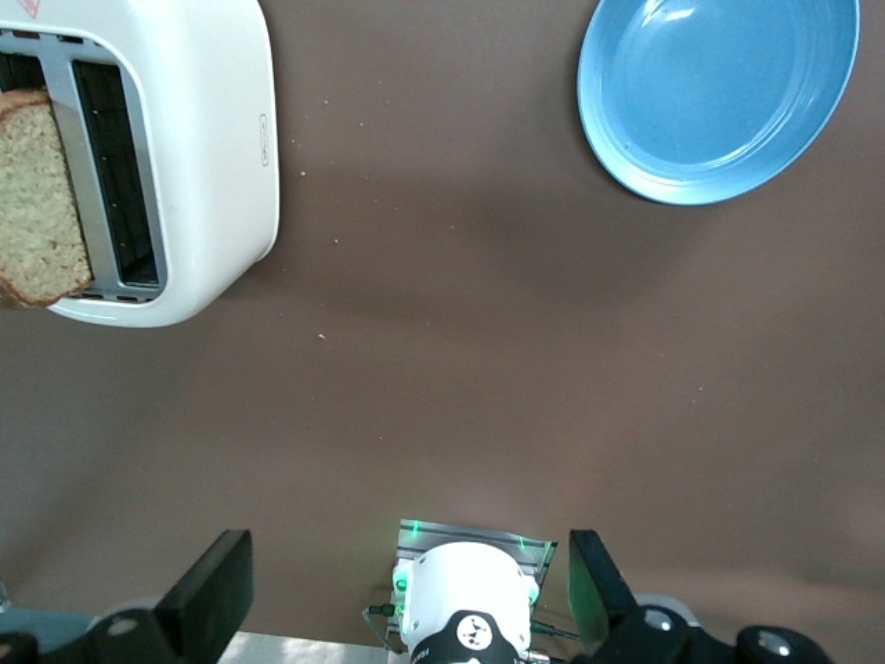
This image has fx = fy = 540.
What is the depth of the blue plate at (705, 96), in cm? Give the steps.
Actual size ≈ 19.3 cm
Edges: (578, 102), (837, 102)
Size in pixels = 837 - 578 = 259 px
Distance = focal length · actual size / size in pixels = 540 · 19.3 / 259 = 40.2 cm
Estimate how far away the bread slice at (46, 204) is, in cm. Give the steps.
Actual size ≈ 11.6 cm
Edges: (46, 93), (46, 305)
Size in pixels = 305 - 93 = 212 px
Distance = focal length · actual size / size in pixels = 540 · 11.6 / 212 = 29.5 cm
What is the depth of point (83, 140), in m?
0.300
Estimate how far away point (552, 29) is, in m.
0.405
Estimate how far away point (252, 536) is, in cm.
67.8
